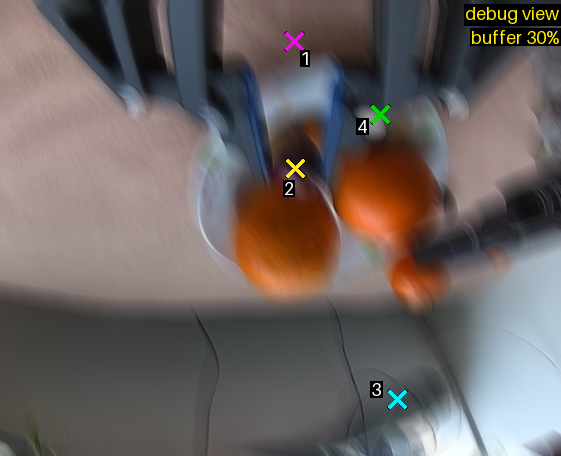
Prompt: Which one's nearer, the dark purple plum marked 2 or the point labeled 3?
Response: The dark purple plum marked 2.

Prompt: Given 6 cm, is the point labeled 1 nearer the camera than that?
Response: No.

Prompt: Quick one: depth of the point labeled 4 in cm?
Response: 7.4 cm.

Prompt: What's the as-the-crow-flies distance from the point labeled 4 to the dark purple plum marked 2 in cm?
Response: 4.7 cm.

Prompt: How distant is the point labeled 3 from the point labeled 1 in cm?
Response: 51.5 cm.

